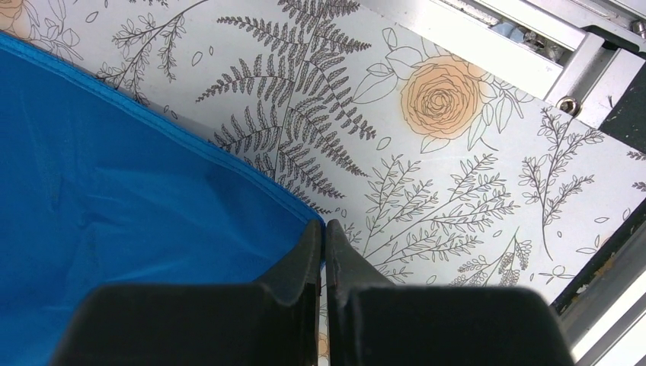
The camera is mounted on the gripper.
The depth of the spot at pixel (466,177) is 18.0 centimeters.
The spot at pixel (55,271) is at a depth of 22.1 centimeters.
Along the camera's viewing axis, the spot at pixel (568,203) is 17.9 centimeters out.
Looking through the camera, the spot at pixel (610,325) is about 19.8 centimeters away.
